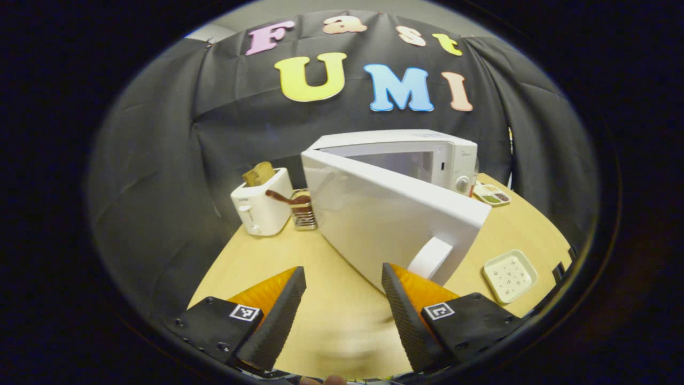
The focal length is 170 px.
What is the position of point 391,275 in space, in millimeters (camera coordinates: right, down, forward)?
(40, 73, 121)

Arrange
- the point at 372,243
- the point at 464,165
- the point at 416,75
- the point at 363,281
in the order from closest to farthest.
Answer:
the point at 372,243
the point at 363,281
the point at 464,165
the point at 416,75

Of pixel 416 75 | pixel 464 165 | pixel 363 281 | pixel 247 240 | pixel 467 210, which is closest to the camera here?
pixel 467 210

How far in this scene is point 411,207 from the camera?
15.1cm

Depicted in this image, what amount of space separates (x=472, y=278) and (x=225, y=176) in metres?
1.073

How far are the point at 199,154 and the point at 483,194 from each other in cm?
134.6

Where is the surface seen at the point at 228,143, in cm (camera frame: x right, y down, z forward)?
(-56.4, -29.8, 67.6)

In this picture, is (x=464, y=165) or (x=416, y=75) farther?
(x=416, y=75)

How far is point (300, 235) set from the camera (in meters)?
0.492

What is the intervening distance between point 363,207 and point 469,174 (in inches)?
14.05

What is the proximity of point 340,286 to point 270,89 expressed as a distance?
0.912 m

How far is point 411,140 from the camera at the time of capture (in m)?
0.354

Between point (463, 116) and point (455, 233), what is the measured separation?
1059mm

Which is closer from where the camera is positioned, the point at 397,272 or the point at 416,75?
the point at 397,272

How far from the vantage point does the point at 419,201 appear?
0.463 feet

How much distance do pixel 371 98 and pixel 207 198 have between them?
1.014m

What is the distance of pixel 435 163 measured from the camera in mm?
390

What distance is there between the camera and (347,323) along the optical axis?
0.223 meters

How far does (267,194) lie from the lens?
0.389 metres

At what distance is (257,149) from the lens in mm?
729

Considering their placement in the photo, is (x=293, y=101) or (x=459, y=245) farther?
(x=293, y=101)

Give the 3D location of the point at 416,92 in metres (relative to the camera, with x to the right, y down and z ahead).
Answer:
(0.395, -0.627, 0.688)

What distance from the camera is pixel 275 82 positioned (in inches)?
23.44
